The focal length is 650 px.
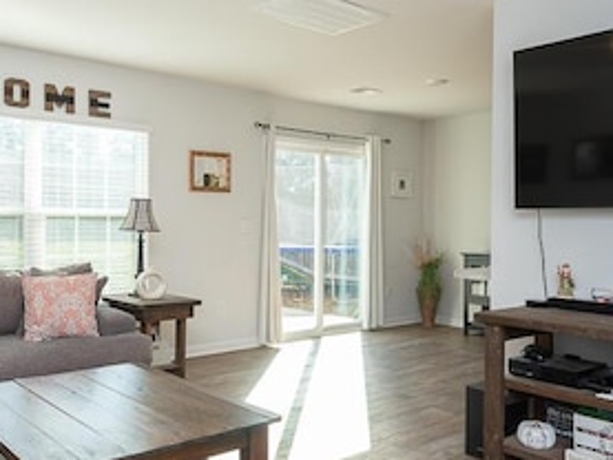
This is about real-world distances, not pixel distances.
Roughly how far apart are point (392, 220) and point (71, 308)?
4071 mm

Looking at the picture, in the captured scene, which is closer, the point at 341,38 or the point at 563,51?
the point at 563,51

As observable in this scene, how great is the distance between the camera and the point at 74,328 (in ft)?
12.8

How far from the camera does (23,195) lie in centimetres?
461

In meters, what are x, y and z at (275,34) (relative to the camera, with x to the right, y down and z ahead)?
(-0.20, -1.23, 4.10)

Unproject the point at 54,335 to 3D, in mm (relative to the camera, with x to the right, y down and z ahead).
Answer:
(-1488, 618, 3835)

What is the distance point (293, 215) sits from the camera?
21.1 feet

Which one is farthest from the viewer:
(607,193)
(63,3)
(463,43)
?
(463,43)

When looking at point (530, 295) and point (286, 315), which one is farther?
point (286, 315)

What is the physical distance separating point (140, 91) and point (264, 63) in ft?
3.48

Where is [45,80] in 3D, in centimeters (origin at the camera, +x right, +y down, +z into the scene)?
(-187, -107, 464)

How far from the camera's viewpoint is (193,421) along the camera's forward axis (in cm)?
232

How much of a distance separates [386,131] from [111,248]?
332 centimetres

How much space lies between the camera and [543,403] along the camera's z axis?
317cm

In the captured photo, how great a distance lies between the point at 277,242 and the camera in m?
6.08

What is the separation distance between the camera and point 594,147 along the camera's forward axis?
297cm

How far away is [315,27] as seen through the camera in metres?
3.93

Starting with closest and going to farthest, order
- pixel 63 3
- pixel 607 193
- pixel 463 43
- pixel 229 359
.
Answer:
pixel 607 193 < pixel 63 3 < pixel 463 43 < pixel 229 359

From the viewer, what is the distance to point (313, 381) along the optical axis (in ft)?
15.4

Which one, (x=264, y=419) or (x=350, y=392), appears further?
(x=350, y=392)

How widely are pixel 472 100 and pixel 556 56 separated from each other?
126 inches

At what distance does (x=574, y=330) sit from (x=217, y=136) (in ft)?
12.3

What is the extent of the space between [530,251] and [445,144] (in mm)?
4121
